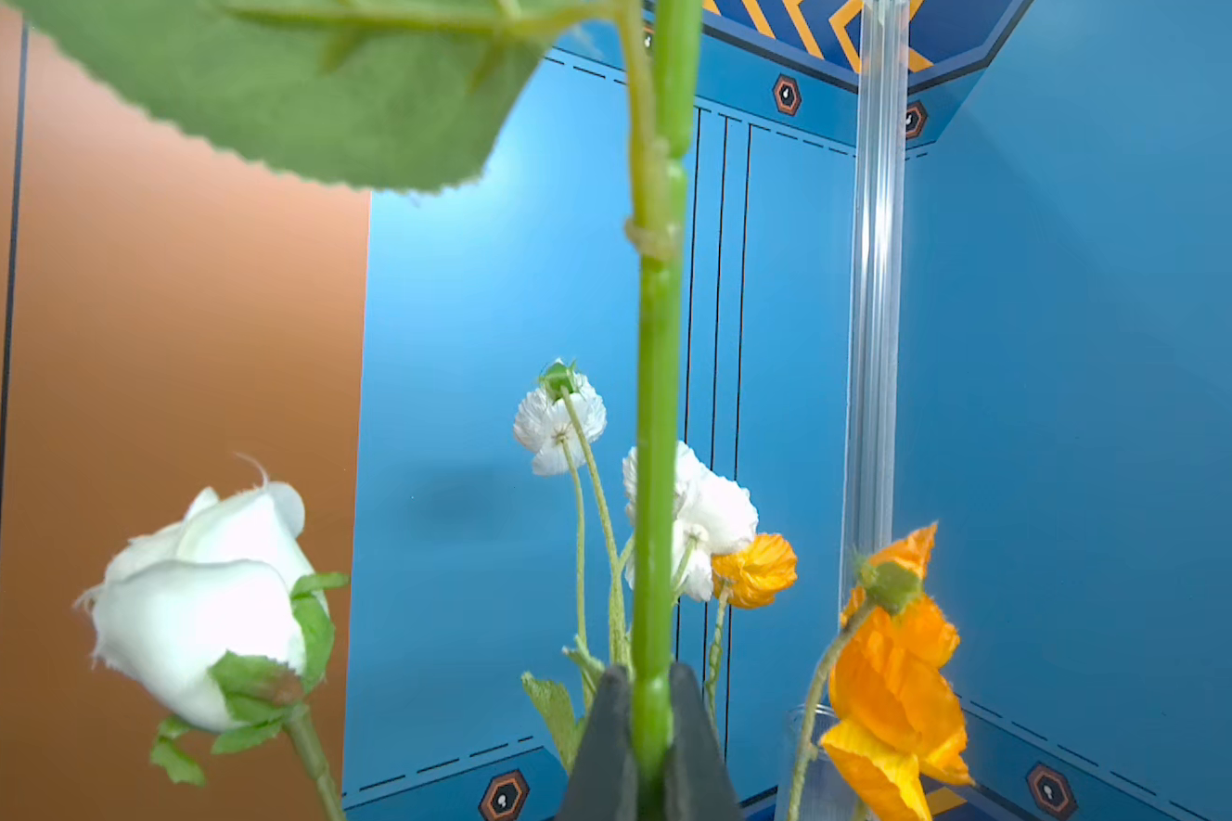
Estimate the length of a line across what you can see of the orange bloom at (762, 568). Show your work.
True span ~ 3.9 cm
Edge pixels: (730, 586), (794, 552)
Span in pixels = sqrt((794 - 730)**2 + (586 - 552)**2) = 72 px
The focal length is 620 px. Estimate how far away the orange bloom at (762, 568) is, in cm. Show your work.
Depth = focal length * true span / span in pixels = 620 * 3.9 / 72 = 33.6 cm
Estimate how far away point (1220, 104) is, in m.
0.53
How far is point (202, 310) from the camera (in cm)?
43.9
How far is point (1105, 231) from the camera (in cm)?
59.8
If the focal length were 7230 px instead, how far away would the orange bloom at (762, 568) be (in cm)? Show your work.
Depth = focal length * true span / span in pixels = 7230 * 3.9 / 72 = 391.6 cm
